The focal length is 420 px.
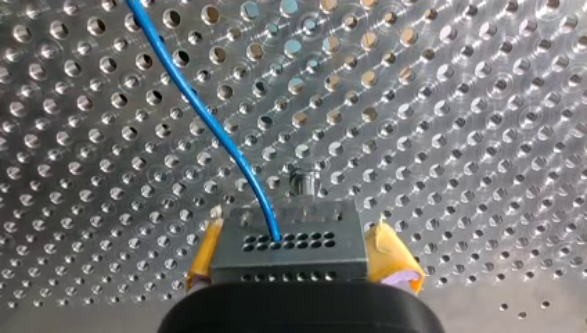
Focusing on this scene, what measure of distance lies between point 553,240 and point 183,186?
24.8cm

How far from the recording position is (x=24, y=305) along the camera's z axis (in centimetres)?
32.0

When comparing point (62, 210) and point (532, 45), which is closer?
point (532, 45)

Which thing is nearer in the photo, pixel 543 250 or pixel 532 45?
pixel 532 45

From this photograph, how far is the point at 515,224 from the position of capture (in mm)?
275

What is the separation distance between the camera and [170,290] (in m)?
0.309

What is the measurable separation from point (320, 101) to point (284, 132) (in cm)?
2.8

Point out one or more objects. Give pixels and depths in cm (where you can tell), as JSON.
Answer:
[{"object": "table", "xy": [449, 139], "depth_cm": 24.5}, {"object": "cable", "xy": [208, 118]}, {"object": "connector", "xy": [280, 257]}]

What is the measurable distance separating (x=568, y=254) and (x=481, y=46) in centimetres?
16.6

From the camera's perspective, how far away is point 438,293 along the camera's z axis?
30.6 centimetres

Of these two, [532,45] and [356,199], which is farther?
[356,199]

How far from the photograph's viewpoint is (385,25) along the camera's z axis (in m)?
0.214

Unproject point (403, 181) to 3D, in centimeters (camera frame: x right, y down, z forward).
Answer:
(6.7, 0.2, 25.9)

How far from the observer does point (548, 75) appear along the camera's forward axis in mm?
225

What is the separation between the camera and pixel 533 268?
29.3 cm

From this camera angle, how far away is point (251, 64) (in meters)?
0.225

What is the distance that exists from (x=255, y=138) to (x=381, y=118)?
7.4 centimetres

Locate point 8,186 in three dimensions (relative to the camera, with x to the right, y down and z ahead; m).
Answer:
(-0.184, 0.005, 0.268)
